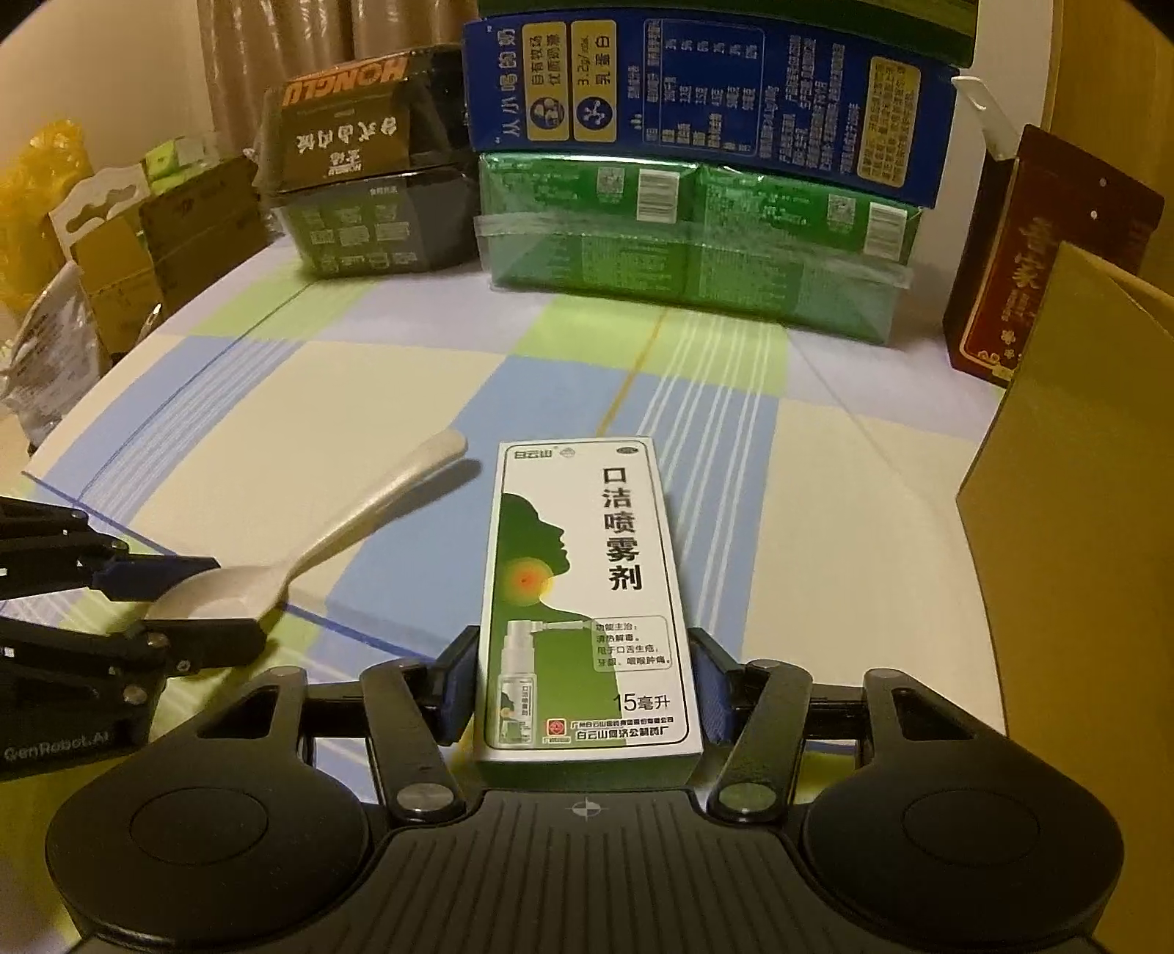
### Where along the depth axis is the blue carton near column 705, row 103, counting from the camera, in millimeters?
Roughly 231mm.

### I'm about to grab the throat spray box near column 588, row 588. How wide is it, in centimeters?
Roughly 4.8cm.

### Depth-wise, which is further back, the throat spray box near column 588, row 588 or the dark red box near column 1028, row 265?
The dark red box.

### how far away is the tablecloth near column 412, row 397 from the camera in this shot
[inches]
Roughly 10.6in.

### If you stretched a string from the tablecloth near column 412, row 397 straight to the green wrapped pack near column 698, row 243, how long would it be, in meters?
Roughly 0.182m.

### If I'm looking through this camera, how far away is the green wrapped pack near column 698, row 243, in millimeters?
Roughly 286mm.

